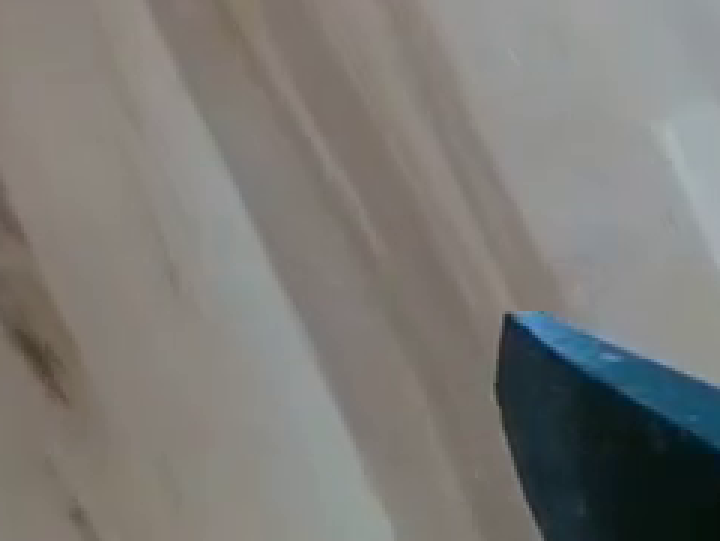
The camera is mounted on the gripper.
At what distance from the camera does the surface at [97, 521] appear?
19.6cm
Measure the surface at [354, 372] to the surface at [192, 19], straight line.
8.1cm
For this image, determine the depth of the surface at [315, 518].
20.7cm
Report the depth value at the surface at [351, 327].
20.9cm
What's the depth to the surface at [354, 372]?
20.9cm
